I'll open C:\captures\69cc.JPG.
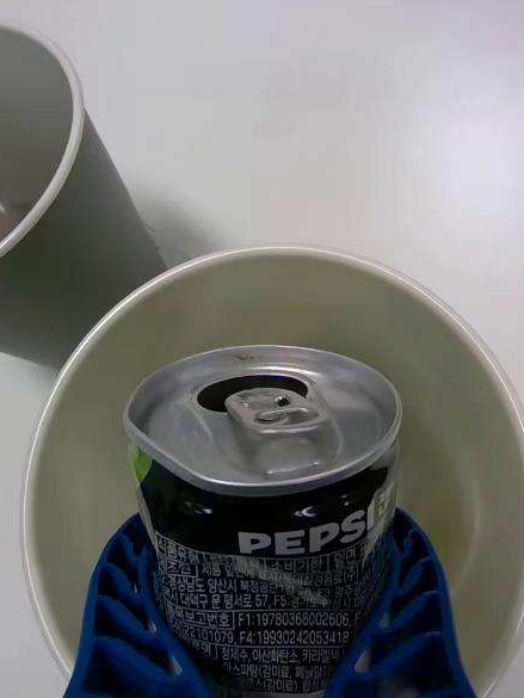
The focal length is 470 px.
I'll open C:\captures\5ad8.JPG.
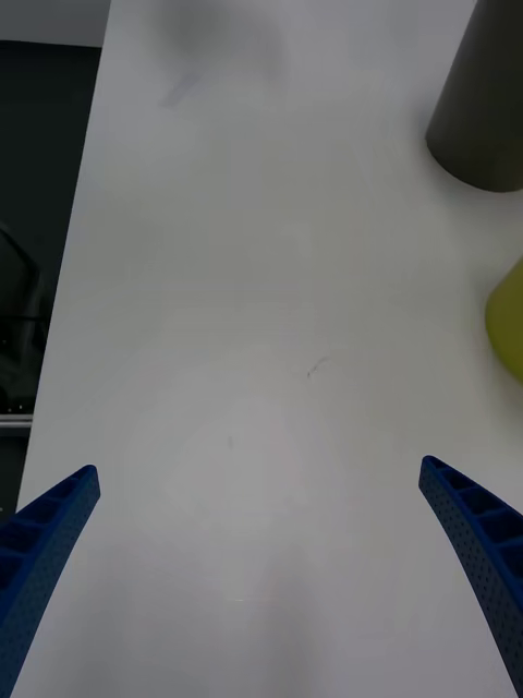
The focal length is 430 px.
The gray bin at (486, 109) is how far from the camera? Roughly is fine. 456 mm.
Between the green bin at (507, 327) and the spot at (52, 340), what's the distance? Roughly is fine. 413 mm.
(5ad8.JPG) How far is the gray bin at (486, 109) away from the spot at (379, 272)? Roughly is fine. 213 mm.
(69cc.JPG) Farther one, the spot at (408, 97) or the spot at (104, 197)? The spot at (408, 97).
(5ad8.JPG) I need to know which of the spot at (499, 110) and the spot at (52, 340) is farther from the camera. The spot at (499, 110).
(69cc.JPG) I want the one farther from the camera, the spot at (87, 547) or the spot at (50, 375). The spot at (50, 375).
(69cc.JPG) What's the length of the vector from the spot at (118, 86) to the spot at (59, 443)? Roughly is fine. 530 mm.
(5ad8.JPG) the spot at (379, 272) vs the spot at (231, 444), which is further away The spot at (379, 272).
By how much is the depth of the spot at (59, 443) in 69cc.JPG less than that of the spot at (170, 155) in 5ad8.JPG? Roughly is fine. 272 mm.
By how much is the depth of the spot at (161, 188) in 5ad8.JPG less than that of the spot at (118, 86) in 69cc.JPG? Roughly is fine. 121 mm.
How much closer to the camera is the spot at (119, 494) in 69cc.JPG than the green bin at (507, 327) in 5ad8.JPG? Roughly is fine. 150 mm.
